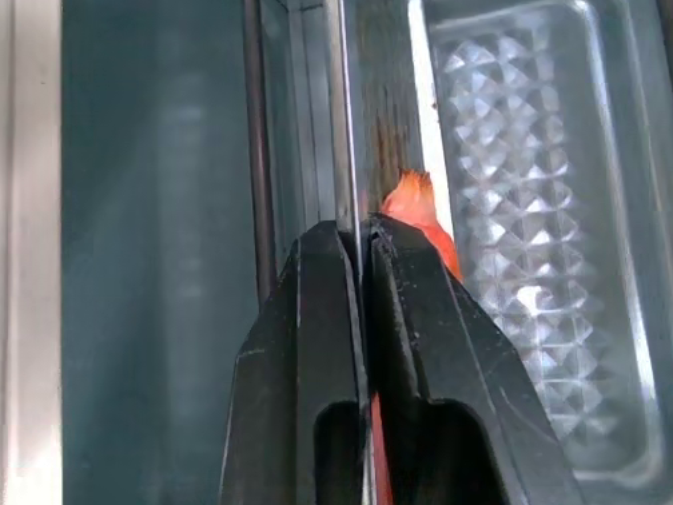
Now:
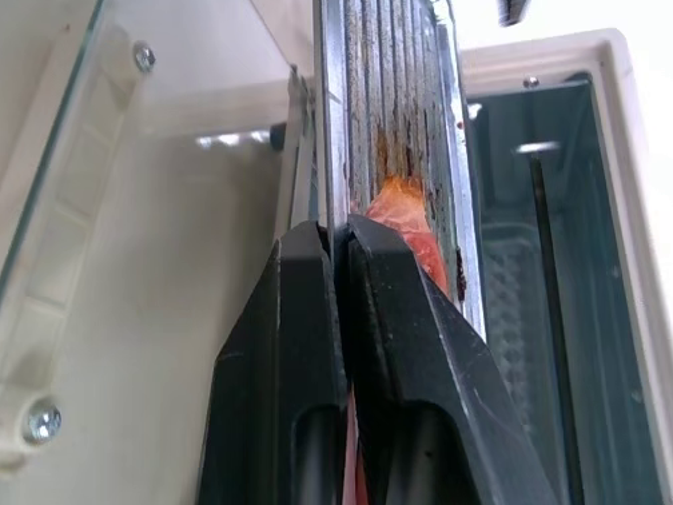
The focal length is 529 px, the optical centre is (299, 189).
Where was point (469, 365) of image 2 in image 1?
on the gripper
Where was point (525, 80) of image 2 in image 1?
out of view
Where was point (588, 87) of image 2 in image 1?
out of view
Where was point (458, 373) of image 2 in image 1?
on the gripper
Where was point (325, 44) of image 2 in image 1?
moved
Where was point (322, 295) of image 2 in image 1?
on the gripper
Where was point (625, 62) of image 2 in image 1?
out of view
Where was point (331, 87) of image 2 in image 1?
moved
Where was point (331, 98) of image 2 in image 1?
moved
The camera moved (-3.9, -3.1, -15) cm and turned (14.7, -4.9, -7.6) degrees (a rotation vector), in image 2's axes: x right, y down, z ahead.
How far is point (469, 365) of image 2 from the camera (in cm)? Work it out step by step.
In image 1: it moves with the camera, so can't triangulate
Depth ≈ 6.2 cm
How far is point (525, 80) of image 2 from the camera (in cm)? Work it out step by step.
In image 1: out of view, so can't triangulate
Depth ≈ 26.6 cm
